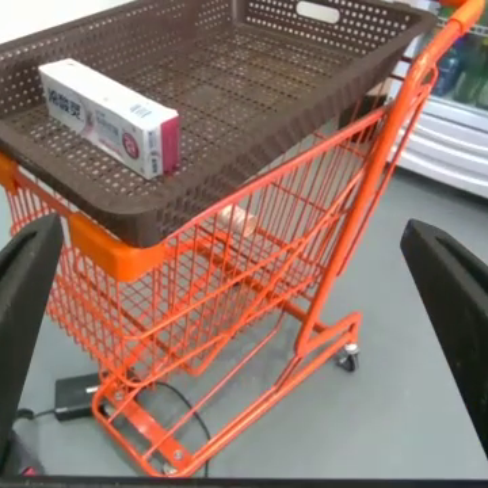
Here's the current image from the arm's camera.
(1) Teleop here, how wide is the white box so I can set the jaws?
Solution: 6.6 cm
